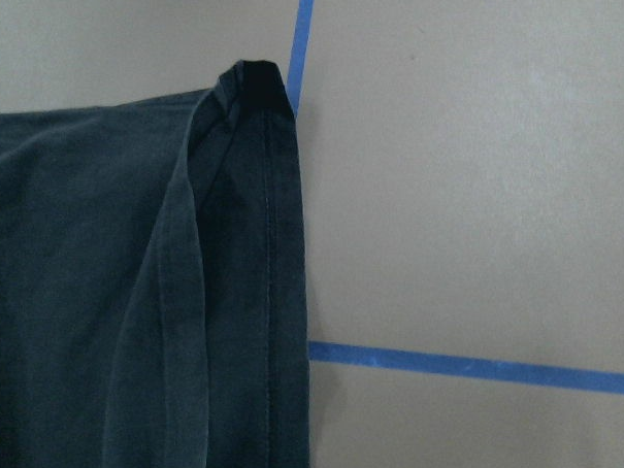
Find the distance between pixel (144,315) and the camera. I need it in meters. 0.247 meters
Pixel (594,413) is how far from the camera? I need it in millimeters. 222 millimeters
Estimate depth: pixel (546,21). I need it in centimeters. 29.3 centimeters
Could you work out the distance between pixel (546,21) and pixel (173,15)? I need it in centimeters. 24.5 centimeters
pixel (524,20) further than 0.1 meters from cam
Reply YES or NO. YES
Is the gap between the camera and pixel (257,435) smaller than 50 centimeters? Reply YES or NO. YES
